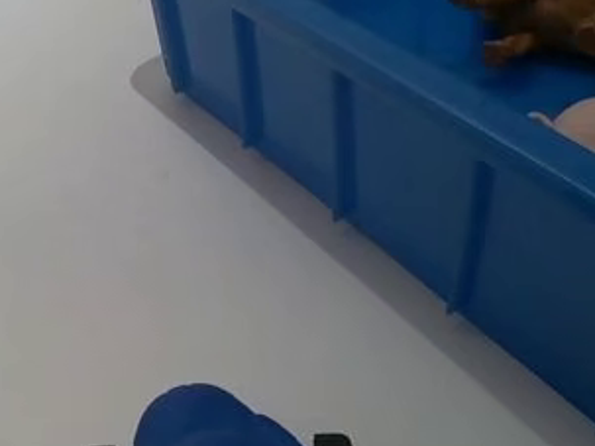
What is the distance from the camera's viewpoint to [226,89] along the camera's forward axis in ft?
0.839

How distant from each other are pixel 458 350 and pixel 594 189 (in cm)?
7.4

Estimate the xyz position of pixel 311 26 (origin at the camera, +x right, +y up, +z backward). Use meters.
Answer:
(0.003, 0.046, -0.183)

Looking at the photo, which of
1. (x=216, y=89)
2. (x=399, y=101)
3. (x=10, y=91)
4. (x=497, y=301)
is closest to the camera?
(x=399, y=101)

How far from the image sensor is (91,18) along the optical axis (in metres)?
0.335

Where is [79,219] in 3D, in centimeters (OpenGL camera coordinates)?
(-7.0, 0.1, -24.3)

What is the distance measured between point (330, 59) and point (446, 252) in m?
0.057

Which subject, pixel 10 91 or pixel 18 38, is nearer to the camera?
pixel 10 91

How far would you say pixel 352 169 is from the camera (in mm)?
219

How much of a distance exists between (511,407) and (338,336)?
0.045 metres

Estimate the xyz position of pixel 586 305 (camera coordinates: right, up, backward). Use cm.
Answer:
(5.9, -1.7, -17.1)

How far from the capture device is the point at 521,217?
6.74 inches

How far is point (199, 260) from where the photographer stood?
23.0 centimetres

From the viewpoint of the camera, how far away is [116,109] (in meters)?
0.286

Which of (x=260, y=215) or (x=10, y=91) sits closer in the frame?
(x=260, y=215)

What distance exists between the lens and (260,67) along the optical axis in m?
0.233

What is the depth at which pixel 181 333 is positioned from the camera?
211 millimetres

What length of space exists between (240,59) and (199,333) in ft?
0.269

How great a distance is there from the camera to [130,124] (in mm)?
279

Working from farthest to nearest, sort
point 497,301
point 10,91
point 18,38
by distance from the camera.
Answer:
point 18,38 → point 10,91 → point 497,301

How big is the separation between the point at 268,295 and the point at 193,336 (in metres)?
0.025

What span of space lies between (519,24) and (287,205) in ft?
0.353
